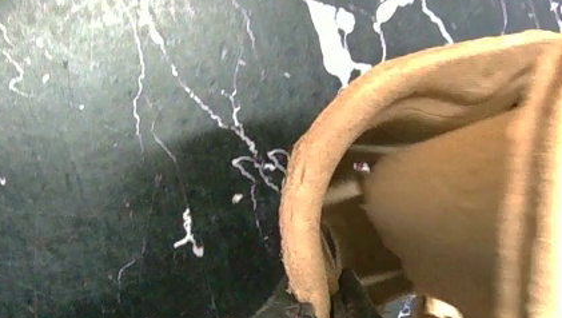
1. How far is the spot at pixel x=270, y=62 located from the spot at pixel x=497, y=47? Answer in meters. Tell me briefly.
Approximately 0.089 metres.
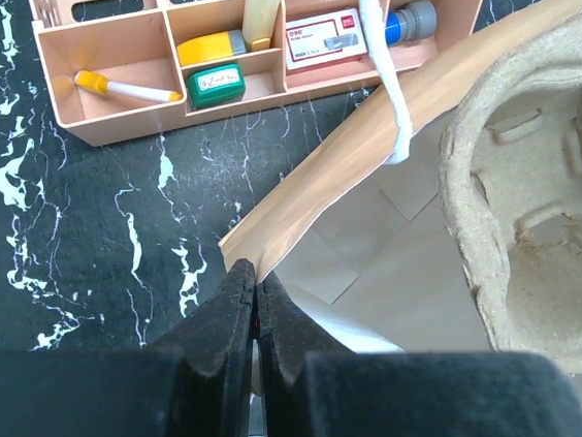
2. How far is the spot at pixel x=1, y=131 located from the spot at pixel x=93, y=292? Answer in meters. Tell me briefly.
Approximately 0.151 metres.
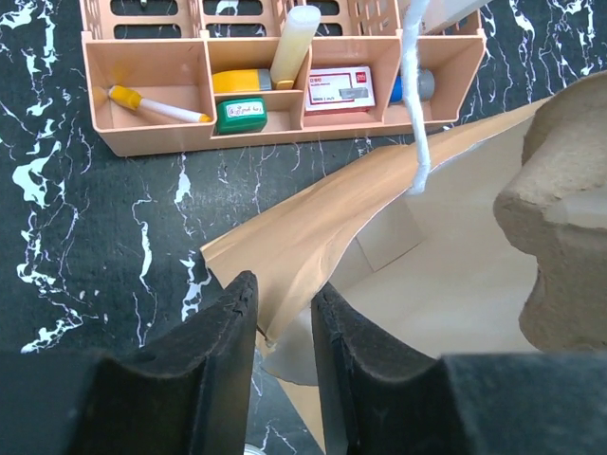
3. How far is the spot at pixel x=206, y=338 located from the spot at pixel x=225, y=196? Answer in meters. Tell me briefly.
Approximately 0.309 metres.
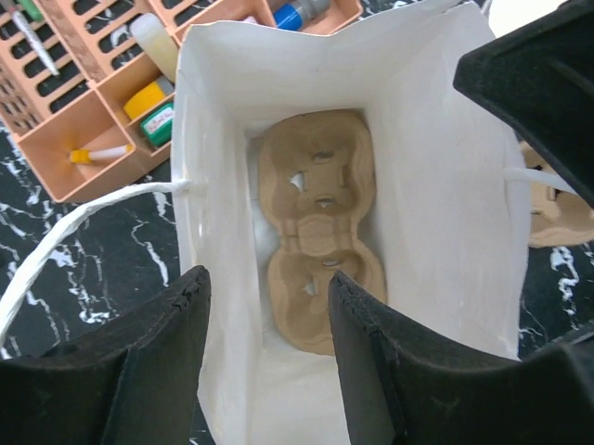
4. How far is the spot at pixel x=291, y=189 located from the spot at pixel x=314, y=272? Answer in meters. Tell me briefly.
Approximately 0.084 metres.
